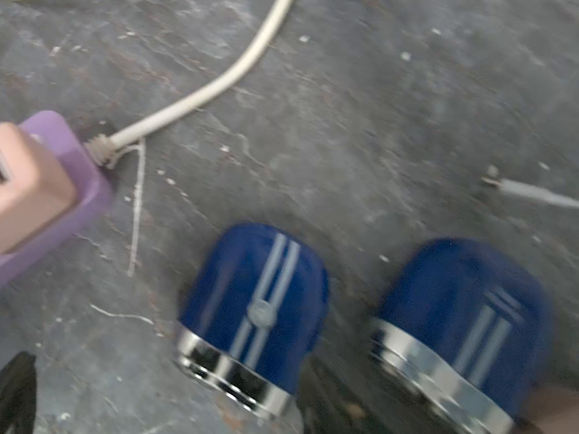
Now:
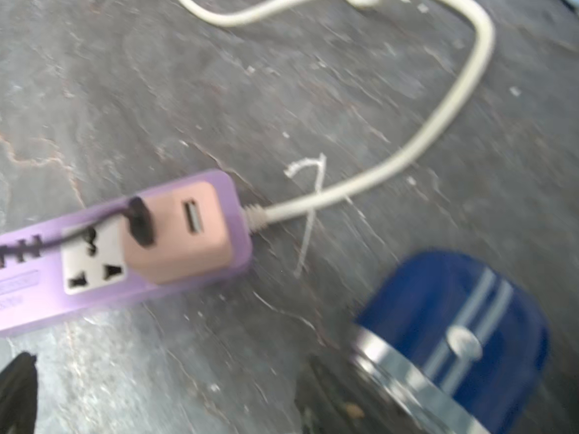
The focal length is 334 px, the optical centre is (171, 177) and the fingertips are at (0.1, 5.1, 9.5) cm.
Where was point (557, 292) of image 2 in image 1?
[344, 226]
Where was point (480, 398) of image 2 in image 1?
[276, 361]
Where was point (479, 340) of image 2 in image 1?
[273, 306]
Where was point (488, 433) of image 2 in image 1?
[284, 393]
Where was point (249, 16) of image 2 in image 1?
out of view
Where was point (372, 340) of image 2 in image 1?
[189, 335]
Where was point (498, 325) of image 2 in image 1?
[288, 286]
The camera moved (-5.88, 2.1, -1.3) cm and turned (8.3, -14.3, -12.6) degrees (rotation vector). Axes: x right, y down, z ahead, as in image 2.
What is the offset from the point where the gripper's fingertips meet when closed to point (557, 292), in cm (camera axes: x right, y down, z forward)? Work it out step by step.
In image 1: (344, 226)
Lens distortion: small
Without the rotation = (344, 226) rotated by (-8.3, 14.3, 12.6) degrees = (454, 348)
Shift in x = 454 − 557 = -103 px
Pixels from centre = 454 − 171 = 283 px
Depth = (focal length × move right − pixels from centre × move ahead) / shift = (334 × (-5.88) − 283 × (-1.3)) / (-103) = (-1963.92 − (-367.9)) / (-103) = -1596.02 / (-103) = 15.5 cm
Right of the camera ≈ 18.0 cm
Down from the camera ≈ 4.9 cm
From the fingertips = (right, down, depth) − fingertips = (18.0, 4.9, 15.5) − (0.1, 5.1, 9.5) = (17.9, -0.2, 6.0) cm
Would the fingertips close on that exact spot? no
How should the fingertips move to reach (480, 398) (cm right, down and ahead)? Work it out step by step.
In image 1: (276, 361)
Lens distortion: small
Without the rotation = (276, 361) rotated by (-8.3, 14.3, 12.6) degrees = (334, 490)
Shift in x = 334 − 480 = -146 px
Pixels from centre = 334 − 171 = 163 px
Depth = (focal length × move right − pixels from centre × move ahead) / shift = (334 × (-5.88) − 163 × (-1.3)) / (-146) = (-1963.92 − (-211.9)) / (-146) = -1752.02 / (-146) = 12.0 cm
Right of the camera ≈ 11.2 cm
Down from the camera ≈ 7.4 cm
From the fingertips = (right, down, depth) − fingertips = (11.2, 7.4, 12.0) − (0.1, 5.1, 9.5) = (11.1, 2.3, 2.5) cm
Would the fingertips close on that exact spot? no
